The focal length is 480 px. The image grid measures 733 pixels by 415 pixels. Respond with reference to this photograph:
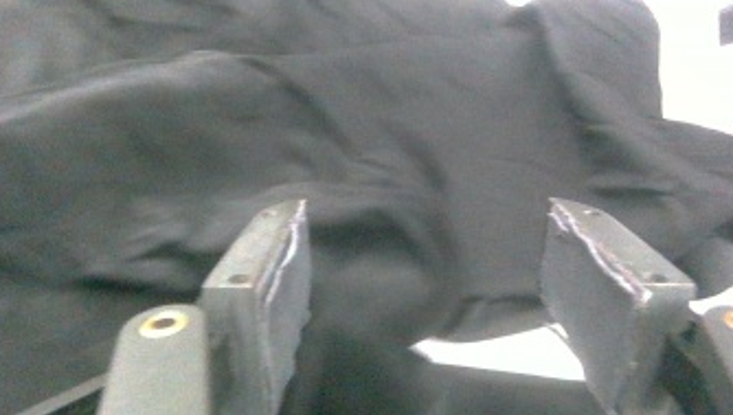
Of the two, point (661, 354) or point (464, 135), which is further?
point (464, 135)

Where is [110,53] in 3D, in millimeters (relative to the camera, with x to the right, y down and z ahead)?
(-108, -65, 203)

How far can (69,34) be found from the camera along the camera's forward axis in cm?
20.5

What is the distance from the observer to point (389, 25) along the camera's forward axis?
0.245 meters

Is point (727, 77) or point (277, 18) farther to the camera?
point (727, 77)

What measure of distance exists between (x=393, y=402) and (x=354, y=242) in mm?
52

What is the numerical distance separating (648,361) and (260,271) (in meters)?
0.059

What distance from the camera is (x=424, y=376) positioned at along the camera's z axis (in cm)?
13.9

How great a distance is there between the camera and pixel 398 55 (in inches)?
8.09

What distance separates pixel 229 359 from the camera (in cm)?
6.9

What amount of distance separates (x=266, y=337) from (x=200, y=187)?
0.117m

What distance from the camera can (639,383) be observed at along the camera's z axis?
6.8 centimetres

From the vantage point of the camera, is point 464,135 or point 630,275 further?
point 464,135

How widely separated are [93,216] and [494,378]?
0.140 meters

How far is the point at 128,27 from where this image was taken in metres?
0.214

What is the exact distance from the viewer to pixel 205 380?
5.7 centimetres

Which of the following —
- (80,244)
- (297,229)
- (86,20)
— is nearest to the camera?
(297,229)

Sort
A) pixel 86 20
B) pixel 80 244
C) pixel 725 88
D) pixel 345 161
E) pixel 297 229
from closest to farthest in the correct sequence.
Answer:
1. pixel 297 229
2. pixel 80 244
3. pixel 345 161
4. pixel 86 20
5. pixel 725 88

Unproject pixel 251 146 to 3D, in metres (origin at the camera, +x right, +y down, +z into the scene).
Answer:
(-0.042, -0.023, 0.177)

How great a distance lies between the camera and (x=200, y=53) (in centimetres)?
19.5

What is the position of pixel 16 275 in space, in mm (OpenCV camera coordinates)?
(-103, 20, 142)

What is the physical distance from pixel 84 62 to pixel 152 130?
5.5cm

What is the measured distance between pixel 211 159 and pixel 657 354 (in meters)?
0.154
